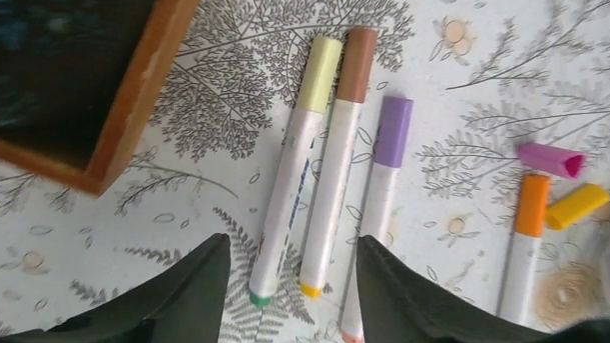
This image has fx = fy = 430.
Query: Which object has the larger distance to the gripper's fingertips, the loose pink cap at (551,159) or the loose yellow cap at (576,206)?
Result: the loose yellow cap
Query: The gripper should back off from the orange cap at (530,206); which way should it move sideways?
Result: left
Query: Is a 9 cm forward movement of the gripper going to overshoot the orange cap at (530,206) with the fingertips?
Result: yes
